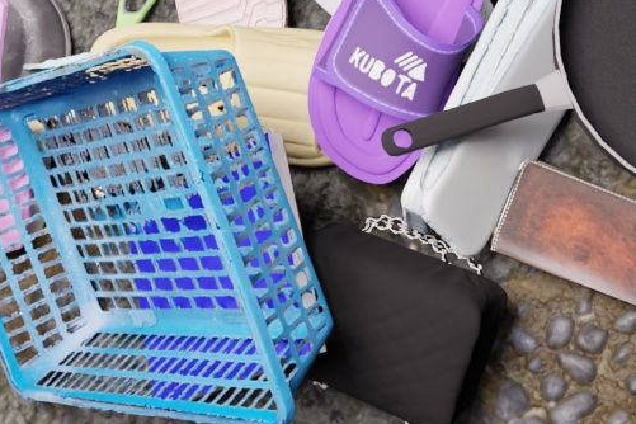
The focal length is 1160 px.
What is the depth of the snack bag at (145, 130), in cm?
99.3
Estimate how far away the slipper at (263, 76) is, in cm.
93.9
